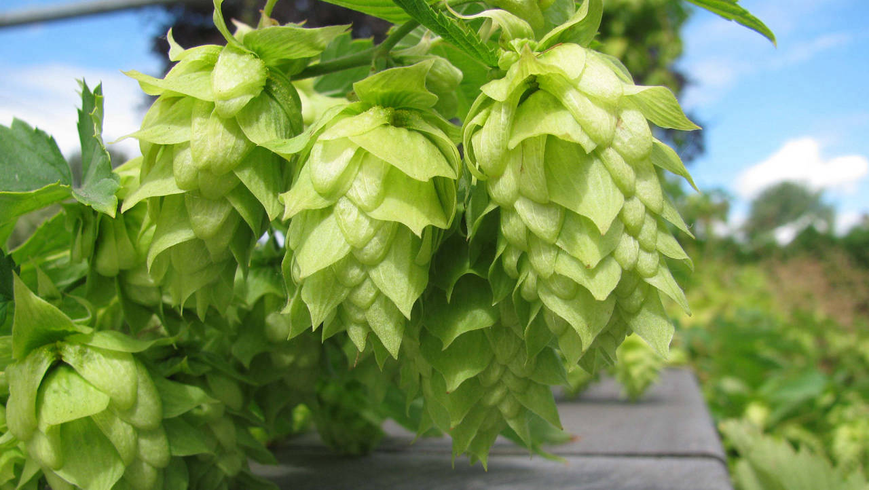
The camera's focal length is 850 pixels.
Does the green hop cone at pixel x=581, y=196 fit in 5 centimeters of space side to side? Yes
To pick up the green stem at pixel x=359, y=55, how wide is it across? Reply in plain English. It's about 0.3 centimeters across.
What's the range from the camera to the green hop cone at pixel x=581, y=196? Reply in plain English. Estimated at 13.2 centimeters.
